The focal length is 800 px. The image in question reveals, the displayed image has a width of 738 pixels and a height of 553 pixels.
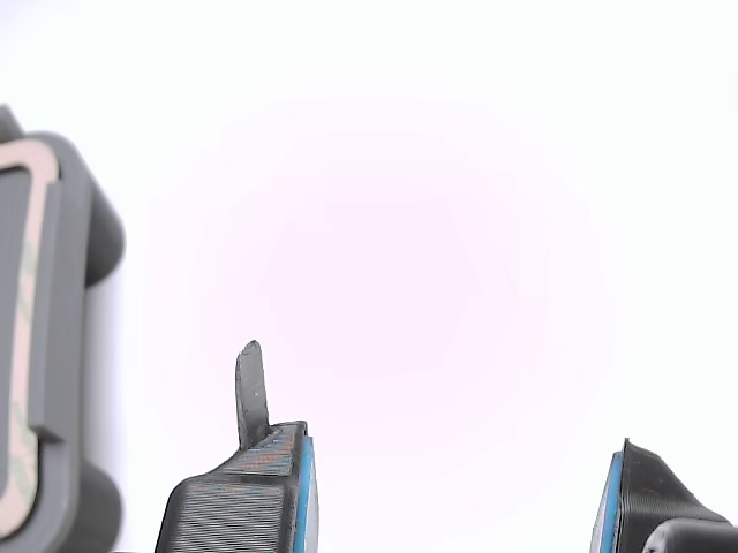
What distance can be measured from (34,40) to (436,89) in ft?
0.742

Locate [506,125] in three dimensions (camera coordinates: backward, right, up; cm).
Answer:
(-33.9, 5.4, 7.4)

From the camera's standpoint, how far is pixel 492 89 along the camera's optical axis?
1.139 ft

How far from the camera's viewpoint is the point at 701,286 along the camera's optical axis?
30.2 centimetres

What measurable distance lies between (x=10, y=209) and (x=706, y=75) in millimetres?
323

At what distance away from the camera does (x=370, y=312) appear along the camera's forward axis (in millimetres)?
305

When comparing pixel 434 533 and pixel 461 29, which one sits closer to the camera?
pixel 434 533

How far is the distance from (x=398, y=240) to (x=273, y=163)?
0.066 meters

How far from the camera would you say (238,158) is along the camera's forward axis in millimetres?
338

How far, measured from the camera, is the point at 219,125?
0.346 m

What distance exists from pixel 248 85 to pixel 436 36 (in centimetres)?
9.2

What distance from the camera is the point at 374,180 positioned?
0.330 metres

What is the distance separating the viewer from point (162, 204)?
0.330 meters

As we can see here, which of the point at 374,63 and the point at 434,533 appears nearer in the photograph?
the point at 434,533

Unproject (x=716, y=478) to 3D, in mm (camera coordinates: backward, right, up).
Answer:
(-267, 126, -69)

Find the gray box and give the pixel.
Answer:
[76, 232]

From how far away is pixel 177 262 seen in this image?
31.8cm
